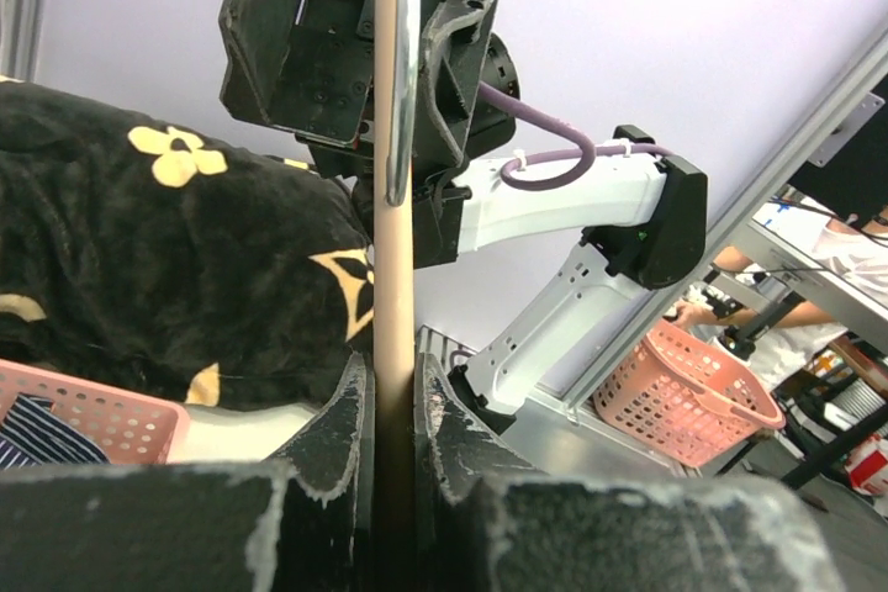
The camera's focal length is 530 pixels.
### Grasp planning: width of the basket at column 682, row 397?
Roughly 24 centimeters.

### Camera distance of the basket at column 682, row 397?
Roughly 89 centimeters.

